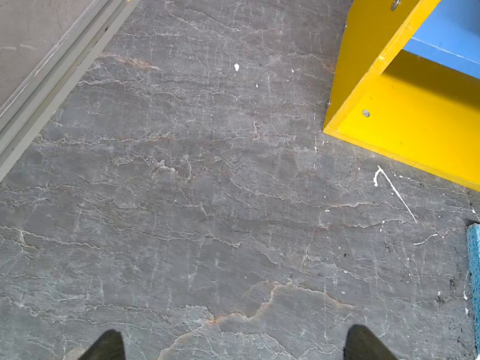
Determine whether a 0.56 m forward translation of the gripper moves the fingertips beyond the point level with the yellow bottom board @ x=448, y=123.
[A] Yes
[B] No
A
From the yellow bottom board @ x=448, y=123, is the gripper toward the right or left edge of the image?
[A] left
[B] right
A
